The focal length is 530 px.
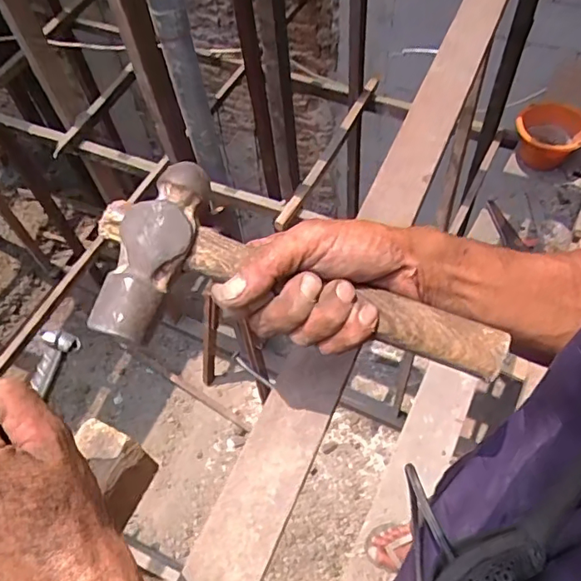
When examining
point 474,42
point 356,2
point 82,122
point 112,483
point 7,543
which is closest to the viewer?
point 7,543

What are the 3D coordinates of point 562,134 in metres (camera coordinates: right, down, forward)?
(1.053, -0.605, 2.043)

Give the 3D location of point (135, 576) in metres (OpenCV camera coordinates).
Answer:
(-0.082, 0.151, 0.278)

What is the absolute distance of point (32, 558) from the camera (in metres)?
0.261

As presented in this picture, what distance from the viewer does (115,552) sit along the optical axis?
0.281 metres

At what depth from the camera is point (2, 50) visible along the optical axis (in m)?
2.315

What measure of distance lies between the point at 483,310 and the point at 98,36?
2617 millimetres

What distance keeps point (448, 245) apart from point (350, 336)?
0.332 feet

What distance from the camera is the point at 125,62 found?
257.0 centimetres

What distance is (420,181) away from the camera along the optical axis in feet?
1.677

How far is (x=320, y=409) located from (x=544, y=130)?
2012mm

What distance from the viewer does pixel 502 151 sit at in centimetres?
210.5

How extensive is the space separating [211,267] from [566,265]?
0.843 feet

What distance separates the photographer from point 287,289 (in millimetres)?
306

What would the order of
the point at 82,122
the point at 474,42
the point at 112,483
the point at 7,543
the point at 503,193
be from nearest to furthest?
the point at 7,543 → the point at 112,483 → the point at 474,42 → the point at 503,193 → the point at 82,122

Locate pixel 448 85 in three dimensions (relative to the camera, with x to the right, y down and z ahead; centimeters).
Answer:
(17.3, -22.5, 57.8)

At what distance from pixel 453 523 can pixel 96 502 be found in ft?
0.861

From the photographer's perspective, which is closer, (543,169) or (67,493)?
(67,493)

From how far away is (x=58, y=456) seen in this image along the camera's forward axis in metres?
0.281

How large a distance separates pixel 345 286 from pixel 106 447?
219mm

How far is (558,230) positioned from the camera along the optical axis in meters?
1.715

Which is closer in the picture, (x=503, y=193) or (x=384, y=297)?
(x=384, y=297)

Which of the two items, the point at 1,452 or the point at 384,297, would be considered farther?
the point at 384,297
